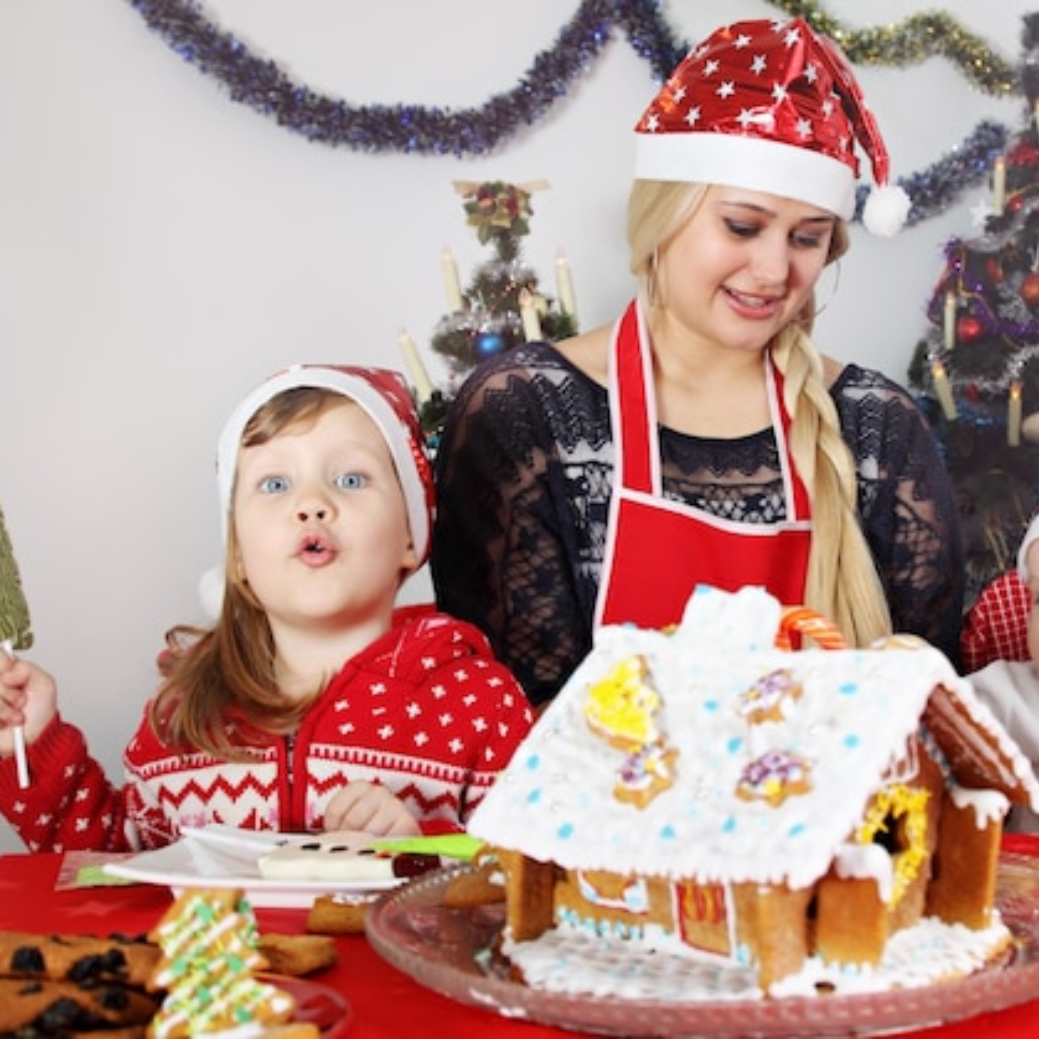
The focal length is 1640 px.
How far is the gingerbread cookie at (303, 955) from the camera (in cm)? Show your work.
Endpoints: (259, 952), (337, 954)
Actual size ≈ 4.8 cm
Size in pixels = √((337 − 259)² + (954 − 952)²) = 78 px
Distance from the camera = focal length × actual size ÷ size in pixels = 1640 × 4.8 ÷ 78 = 100.9 cm
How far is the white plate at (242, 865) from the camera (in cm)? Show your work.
Endpoints: (125, 856), (398, 886)
Actual size ≈ 20.8 cm
Size in pixels = √((398 − 125)² + (886 − 856)²) = 275 px
Distance from the camera = focal length × actual size ÷ size in pixels = 1640 × 20.8 ÷ 275 = 124.0 cm
